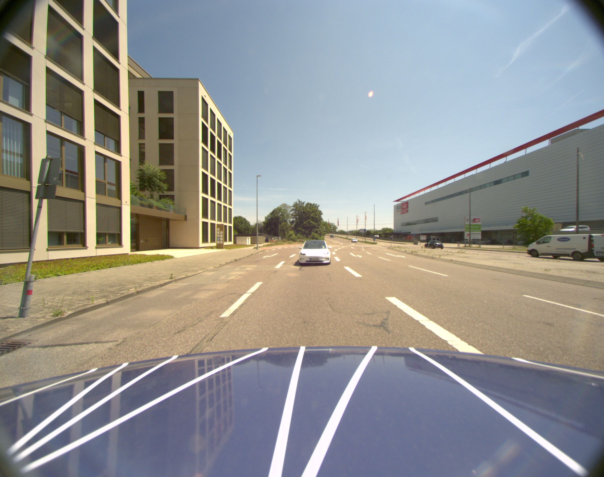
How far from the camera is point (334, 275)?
9.41 meters

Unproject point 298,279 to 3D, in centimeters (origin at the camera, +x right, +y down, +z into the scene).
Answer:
(-18, 159, 878)

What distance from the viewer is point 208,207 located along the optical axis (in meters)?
31.6

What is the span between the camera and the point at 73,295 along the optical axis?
21.6ft

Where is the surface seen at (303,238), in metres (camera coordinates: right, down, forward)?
(-0.05, -0.62, 66.15)

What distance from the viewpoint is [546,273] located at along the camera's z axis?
7.83 m

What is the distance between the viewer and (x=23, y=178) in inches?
433

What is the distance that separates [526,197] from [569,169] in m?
11.8

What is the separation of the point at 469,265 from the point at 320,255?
26.0 feet

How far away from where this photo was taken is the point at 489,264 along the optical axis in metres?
11.2

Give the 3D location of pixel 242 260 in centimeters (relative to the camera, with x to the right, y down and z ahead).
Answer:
(-495, 162, 1723)

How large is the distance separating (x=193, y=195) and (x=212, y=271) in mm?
21070

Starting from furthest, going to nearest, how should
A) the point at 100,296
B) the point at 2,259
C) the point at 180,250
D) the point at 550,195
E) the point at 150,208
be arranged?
the point at 550,195 > the point at 180,250 > the point at 150,208 > the point at 2,259 > the point at 100,296

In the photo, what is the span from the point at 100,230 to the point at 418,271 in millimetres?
20406

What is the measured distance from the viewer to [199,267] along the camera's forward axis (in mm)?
13091

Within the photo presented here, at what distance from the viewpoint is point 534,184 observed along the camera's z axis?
61625 millimetres

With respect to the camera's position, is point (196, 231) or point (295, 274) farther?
point (196, 231)

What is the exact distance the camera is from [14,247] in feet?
34.2

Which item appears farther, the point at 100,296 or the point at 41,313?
the point at 100,296

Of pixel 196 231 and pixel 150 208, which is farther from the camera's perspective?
pixel 196 231

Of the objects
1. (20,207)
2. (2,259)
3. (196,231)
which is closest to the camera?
(2,259)

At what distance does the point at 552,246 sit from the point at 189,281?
26.0 metres

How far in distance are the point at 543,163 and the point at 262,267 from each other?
86.9 m
